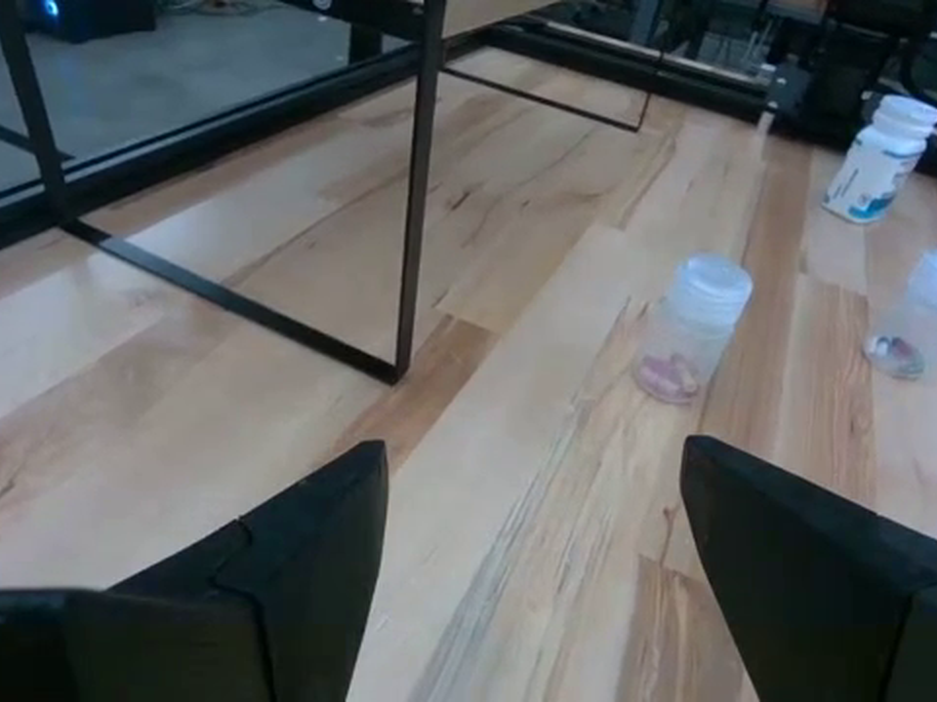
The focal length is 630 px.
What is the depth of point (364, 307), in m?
0.31
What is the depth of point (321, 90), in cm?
49.0
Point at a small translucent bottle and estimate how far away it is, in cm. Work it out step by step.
Location: (693, 314)
Endpoints: (654, 394), (726, 257)
Size in the image = sqrt((726 - 654)^2 + (394 - 257)^2) = 155 px
Real size: about 6.8 cm
Depth = focal length * real size / size in the image = 630 * 6.8 / 155 = 27.6 cm
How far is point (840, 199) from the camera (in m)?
0.48
